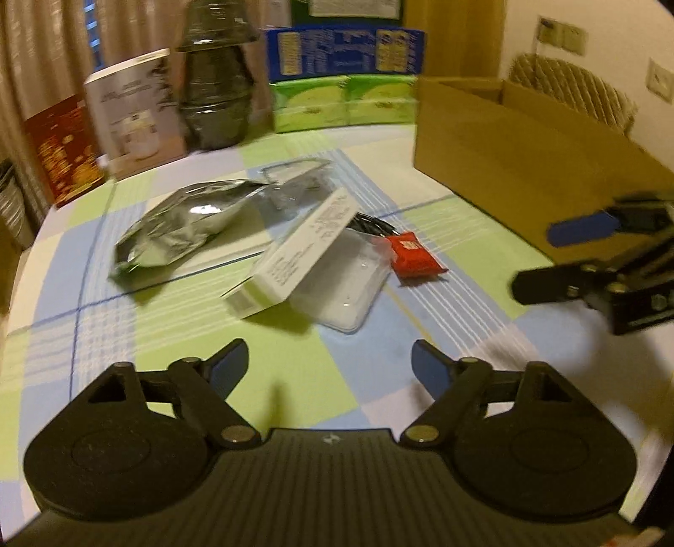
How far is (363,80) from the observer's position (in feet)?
1.524

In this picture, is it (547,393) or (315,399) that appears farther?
(315,399)

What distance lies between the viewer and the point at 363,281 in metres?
0.260

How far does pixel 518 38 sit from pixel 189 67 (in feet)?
3.177

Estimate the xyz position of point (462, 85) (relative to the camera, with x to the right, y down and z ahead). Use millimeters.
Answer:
(182, -251, 353)

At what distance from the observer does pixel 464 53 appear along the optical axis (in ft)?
2.338

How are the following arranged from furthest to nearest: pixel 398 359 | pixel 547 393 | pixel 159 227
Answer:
pixel 159 227
pixel 398 359
pixel 547 393

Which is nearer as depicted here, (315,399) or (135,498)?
(135,498)

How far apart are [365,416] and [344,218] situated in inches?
5.86

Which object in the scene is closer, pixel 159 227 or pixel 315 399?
pixel 315 399

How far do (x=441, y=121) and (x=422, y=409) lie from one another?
1.021ft

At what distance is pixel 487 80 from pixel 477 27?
1.853 ft

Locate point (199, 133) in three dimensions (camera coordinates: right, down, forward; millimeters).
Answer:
(-206, -212, 434)

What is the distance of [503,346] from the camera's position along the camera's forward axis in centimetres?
21.1

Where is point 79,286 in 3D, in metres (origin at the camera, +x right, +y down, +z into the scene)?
(-0.270, 0.020, 0.259)

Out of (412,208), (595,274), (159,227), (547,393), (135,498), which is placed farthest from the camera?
(412,208)

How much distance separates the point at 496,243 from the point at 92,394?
1.128 ft

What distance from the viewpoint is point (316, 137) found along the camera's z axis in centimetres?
48.8

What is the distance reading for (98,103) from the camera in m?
0.319

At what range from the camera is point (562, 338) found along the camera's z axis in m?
0.209

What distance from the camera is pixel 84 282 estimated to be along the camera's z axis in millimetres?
264

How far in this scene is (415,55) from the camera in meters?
0.450

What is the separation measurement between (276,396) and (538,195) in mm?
299
